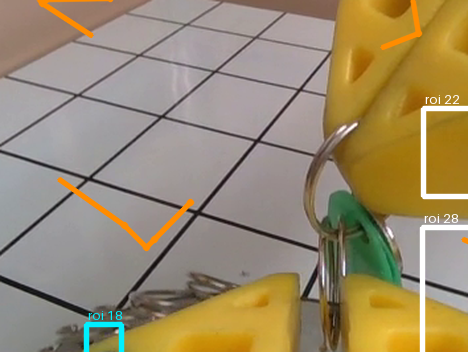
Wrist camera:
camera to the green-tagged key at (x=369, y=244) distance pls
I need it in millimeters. Estimated at 93 mm.
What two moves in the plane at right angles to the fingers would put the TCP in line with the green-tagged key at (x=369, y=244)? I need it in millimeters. Shift it 9 mm right and 9 mm up.
